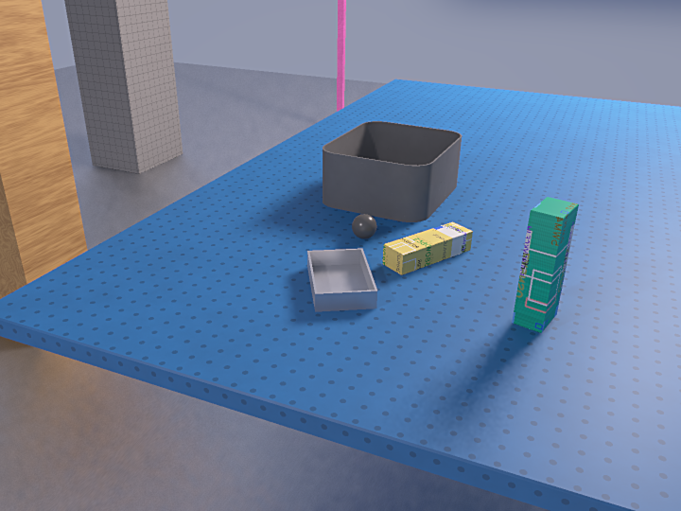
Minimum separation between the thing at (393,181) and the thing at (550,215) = 29.3cm
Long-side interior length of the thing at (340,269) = 11.8cm
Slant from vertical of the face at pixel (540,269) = 0°
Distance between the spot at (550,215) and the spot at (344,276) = 30.1cm
